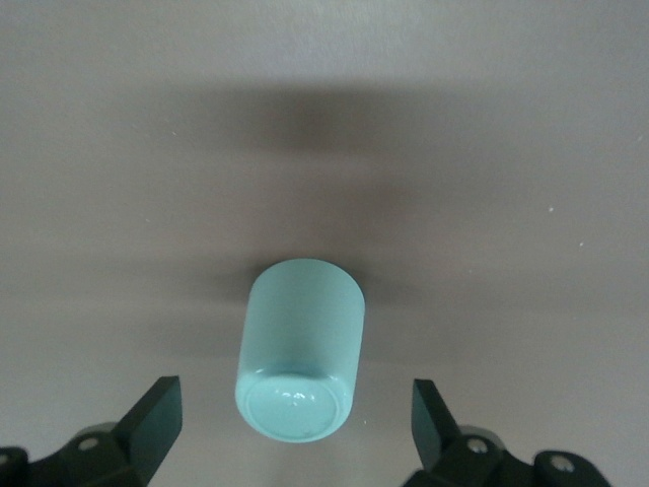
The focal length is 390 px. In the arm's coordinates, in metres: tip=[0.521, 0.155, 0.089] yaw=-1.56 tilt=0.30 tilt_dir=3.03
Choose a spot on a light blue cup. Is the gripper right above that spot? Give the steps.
Light blue cup: pixel (302, 330)
Going straight down, the gripper lands at: (302, 375)
Error right in the picture ~ -0.002 m
Error up in the picture ~ 0.006 m
Picture right, in the arm's axes = (cos(yaw), sin(yaw)) = (cos(-1.56), sin(-1.56)) = (0.011, -1.000)
Picture up, in the arm's axes = (-sin(yaw), cos(yaw)) = (1.000, 0.011)
Move = error right * picture right + error up * picture up = -0.002 * (0.011, -1.000) + 0.006 * (1.000, 0.011) = (0.006, 0.002) m
Goal = tip + move = (0.521, 0.155) + (0.006, 0.002) = (0.527, 0.157) m
Length of the move = sqrt(0.006**2 + 0.002**2) = 0.006 m
Lined up (within 0.02 m)? 0.006 < 0.02, so yes
